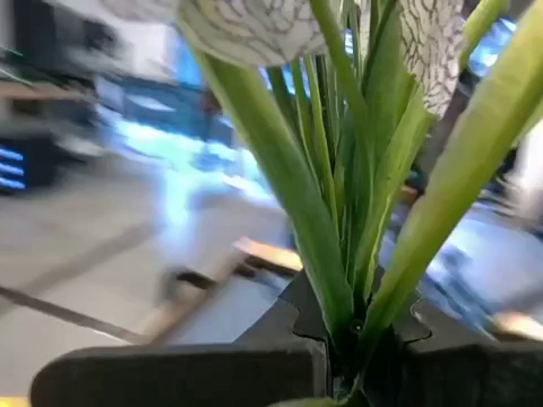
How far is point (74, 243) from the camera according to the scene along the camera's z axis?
8.286 feet

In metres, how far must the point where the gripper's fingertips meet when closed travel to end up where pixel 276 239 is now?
2.964

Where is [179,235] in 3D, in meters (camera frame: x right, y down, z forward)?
(-0.696, 0.247, 2.881)

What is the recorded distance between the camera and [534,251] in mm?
3798

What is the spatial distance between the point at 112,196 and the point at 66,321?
1782mm

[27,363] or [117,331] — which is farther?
[117,331]

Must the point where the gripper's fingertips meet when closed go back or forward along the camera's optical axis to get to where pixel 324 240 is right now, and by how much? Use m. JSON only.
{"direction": "back", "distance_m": 0.030}

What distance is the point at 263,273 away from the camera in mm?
857

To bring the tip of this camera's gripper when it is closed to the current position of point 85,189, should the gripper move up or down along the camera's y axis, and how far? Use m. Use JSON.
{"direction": "up", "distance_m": 0.147}

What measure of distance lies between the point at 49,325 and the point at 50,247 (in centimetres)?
80.9

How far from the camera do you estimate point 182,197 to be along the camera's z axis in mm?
3680

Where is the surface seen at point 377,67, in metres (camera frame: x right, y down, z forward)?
(0.026, -0.033, 0.088)

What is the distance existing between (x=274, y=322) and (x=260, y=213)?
3523 mm

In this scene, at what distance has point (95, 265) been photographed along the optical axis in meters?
2.327

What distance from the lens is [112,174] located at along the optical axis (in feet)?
13.002

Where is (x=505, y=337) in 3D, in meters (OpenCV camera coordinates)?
(0.496, 0.285, 0.725)

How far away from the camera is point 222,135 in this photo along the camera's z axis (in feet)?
15.176

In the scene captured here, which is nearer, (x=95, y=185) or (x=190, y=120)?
(x=95, y=185)

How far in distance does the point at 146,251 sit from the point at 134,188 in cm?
132.3

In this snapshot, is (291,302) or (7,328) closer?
(291,302)

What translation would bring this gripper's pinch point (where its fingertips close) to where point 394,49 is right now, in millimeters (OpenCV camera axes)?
(9, -57, -22)

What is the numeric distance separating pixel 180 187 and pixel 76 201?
104.2 cm

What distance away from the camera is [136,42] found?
4.109 m

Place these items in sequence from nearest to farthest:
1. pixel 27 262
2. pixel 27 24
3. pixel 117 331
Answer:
pixel 117 331 → pixel 27 262 → pixel 27 24

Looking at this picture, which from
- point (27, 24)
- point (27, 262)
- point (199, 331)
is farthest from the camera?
point (27, 24)

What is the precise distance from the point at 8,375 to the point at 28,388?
11.1cm

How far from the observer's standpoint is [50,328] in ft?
5.792
